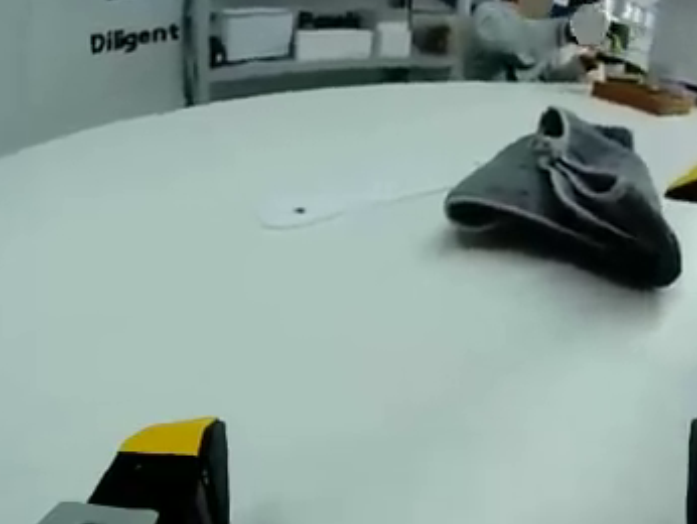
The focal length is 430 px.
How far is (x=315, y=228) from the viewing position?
1.133 feet

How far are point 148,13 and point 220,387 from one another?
247.4 centimetres

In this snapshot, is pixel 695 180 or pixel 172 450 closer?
pixel 172 450

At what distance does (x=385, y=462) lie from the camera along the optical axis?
0.543ft

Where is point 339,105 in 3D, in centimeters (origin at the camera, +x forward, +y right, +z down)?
(78.6, -2.7, -29.6)

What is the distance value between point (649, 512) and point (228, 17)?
7.484 ft

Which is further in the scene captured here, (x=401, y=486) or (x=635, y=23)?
(x=635, y=23)

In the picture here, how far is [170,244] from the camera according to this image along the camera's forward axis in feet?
1.08

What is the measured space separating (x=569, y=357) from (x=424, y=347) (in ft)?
0.26

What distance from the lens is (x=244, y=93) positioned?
7.500ft

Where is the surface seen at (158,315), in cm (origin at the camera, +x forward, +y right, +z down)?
(25.3, -12.3, 3.4)

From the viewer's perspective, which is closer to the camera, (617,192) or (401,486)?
(401,486)

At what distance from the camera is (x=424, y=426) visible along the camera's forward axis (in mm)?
180

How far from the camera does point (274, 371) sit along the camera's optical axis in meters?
0.21

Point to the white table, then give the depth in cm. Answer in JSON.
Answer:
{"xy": [307, 361], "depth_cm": 21.9}

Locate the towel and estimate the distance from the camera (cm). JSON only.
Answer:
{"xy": [571, 196], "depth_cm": 25.9}

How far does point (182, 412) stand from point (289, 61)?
212.1cm

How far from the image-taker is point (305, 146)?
1.778ft

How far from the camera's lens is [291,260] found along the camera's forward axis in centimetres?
30.4
